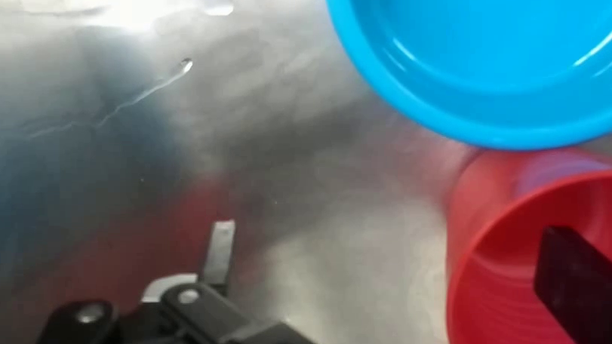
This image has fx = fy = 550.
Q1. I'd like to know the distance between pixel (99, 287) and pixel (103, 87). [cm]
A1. That's roughly 7.3 cm.

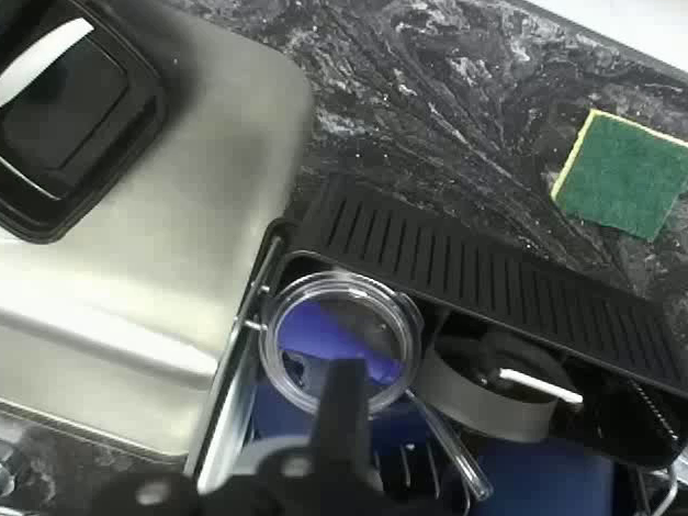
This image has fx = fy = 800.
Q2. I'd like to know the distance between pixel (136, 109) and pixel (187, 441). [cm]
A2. That's roughly 30.4 cm.

